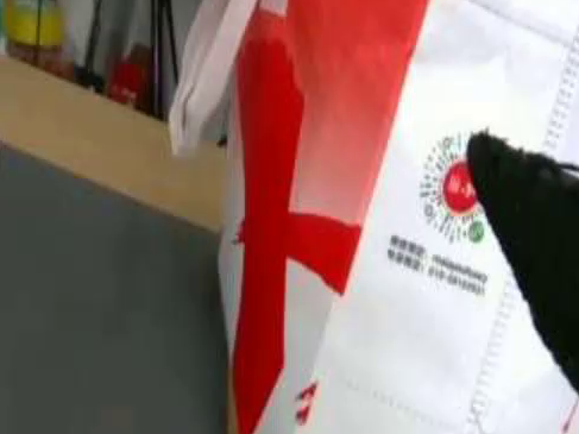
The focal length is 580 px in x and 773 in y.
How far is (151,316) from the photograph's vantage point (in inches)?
19.88

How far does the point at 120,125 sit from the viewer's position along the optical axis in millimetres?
792

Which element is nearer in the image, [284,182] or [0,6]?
[284,182]

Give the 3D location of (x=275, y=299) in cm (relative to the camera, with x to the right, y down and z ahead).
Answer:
(-1.1, 3.7, 36.3)

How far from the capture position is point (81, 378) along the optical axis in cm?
41.8

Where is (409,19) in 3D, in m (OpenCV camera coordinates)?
(0.059, -0.075, 0.302)

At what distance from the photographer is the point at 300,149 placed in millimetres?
340

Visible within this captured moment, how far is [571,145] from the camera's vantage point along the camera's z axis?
0.333m

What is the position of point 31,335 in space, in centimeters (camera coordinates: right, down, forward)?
(-19.7, 6.9, 42.2)

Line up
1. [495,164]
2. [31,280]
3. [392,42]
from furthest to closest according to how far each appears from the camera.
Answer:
[31,280] → [392,42] → [495,164]

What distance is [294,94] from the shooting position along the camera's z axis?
34.3 cm

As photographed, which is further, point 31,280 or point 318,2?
point 31,280

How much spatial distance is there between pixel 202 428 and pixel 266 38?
0.732 feet

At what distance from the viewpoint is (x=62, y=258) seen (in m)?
0.506

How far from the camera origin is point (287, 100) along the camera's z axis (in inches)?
13.64

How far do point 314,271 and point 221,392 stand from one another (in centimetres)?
17.5

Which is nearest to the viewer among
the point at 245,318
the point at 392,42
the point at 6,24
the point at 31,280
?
the point at 392,42

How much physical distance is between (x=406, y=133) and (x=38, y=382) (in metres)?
0.279

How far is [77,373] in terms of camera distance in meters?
0.419

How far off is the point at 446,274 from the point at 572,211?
9.55 inches

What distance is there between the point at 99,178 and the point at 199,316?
0.199 metres

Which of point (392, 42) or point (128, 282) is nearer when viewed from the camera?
point (392, 42)

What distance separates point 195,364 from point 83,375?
0.327ft
